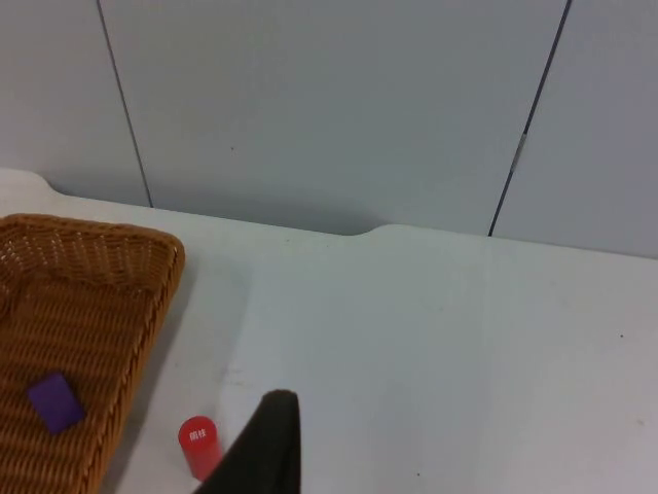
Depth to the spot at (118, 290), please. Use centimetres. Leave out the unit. 63.4
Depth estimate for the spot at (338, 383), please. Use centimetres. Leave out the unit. 58.3
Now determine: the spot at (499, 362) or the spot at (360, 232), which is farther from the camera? spot at (360, 232)
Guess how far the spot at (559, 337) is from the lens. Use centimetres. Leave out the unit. 62.5
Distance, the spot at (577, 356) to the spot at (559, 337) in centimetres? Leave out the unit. 2.5
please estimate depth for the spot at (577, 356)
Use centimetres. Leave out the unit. 61.0
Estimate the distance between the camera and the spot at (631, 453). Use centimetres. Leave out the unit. 54.6
